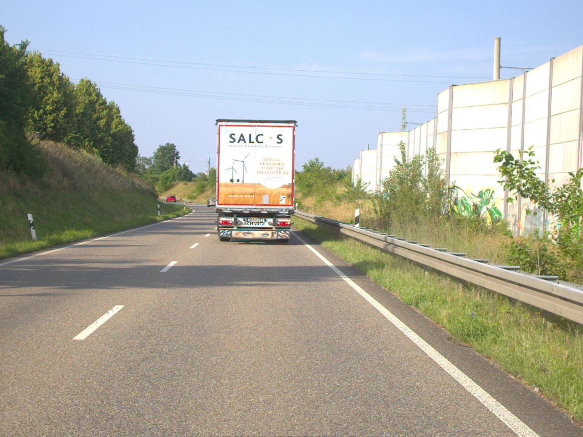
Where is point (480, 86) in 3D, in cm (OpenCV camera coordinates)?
(836, -580, 5545)

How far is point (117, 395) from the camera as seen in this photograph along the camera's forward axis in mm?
9550

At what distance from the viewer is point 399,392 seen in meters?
9.88

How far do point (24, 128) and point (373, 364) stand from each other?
5539 centimetres

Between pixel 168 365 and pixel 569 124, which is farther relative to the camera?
pixel 569 124

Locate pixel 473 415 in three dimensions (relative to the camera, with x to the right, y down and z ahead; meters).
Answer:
(1.29, 1.39, 8.92)

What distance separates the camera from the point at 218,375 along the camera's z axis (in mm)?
10577

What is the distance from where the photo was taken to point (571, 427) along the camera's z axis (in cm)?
839

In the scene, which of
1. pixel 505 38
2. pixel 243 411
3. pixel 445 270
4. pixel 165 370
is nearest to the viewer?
pixel 243 411

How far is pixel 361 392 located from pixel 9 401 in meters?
2.70

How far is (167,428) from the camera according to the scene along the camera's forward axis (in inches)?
323

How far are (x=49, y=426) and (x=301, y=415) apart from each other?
69.0 inches

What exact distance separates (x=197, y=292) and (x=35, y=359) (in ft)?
26.5

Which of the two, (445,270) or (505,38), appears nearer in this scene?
(445,270)

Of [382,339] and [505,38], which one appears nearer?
[382,339]

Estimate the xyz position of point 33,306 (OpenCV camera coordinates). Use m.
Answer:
(-3.52, 1.19, 17.01)

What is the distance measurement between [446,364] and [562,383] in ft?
6.54

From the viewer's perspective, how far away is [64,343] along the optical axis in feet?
41.7

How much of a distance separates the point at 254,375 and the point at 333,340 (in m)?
2.86

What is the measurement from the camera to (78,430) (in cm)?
814

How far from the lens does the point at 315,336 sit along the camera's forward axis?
13831mm

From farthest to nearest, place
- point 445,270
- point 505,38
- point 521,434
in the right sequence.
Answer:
point 505,38
point 445,270
point 521,434

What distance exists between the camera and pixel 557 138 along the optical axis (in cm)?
4484
